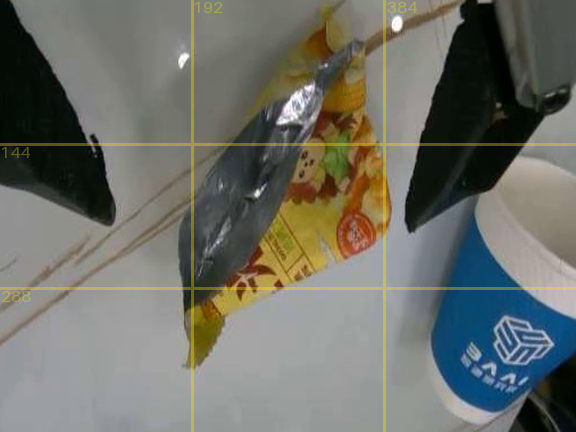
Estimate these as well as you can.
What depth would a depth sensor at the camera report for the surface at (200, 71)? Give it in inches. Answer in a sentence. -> Looking through the camera, the surface at (200, 71) is about 5.3 inches away.
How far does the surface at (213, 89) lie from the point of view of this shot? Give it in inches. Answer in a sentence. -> The z-distance from the camera to the surface at (213, 89) is 5.5 inches.
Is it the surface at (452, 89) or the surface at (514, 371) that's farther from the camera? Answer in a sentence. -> Between the surface at (452, 89) and the surface at (514, 371), the more distant from the lens is the surface at (514, 371).
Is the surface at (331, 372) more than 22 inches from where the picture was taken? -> no
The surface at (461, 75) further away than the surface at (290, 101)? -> no
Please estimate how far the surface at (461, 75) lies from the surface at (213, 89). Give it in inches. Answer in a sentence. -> Between the surface at (461, 75) and the surface at (213, 89), the distance is 3.5 inches.
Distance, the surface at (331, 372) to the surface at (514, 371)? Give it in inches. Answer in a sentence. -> Measured point to point, the surface at (331, 372) and the surface at (514, 371) are 4.4 inches apart.
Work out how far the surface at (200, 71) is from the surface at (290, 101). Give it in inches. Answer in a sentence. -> The surface at (200, 71) and the surface at (290, 101) sit about 1.6 inches from each other.
